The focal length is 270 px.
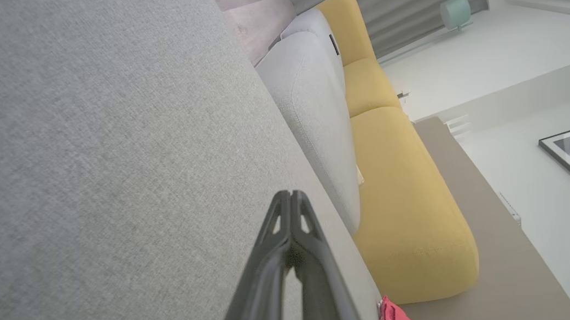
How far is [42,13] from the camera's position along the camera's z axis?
0.481 feet

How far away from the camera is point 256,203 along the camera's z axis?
10.29 inches

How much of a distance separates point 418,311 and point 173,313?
1065 mm

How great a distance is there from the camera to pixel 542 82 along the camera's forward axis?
1.700 meters

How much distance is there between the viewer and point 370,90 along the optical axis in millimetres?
1969

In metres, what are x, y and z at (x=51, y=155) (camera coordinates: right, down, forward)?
(-0.112, -0.002, 0.127)

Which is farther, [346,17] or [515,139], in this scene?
[346,17]

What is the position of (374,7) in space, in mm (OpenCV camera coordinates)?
(1099, -1883, 3341)

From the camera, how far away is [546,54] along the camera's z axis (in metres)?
1.848

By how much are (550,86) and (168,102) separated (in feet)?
7.958

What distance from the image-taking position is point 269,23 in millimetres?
2062

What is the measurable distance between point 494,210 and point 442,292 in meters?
0.494

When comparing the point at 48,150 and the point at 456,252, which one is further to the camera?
the point at 456,252

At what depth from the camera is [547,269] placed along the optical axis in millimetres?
834

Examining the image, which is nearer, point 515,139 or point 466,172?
point 466,172

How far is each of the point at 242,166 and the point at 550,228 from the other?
1.600 meters

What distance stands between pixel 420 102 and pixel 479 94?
0.401 m

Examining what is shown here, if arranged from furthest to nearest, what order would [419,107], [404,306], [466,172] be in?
[419,107] > [466,172] > [404,306]

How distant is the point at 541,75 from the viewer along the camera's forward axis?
168.7cm

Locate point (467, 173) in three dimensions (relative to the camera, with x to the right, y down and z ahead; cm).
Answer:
(94.2, 6.9, 134.5)

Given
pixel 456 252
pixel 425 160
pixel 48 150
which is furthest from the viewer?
pixel 425 160

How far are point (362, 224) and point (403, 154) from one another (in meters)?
0.436

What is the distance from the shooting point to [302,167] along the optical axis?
1.408 ft
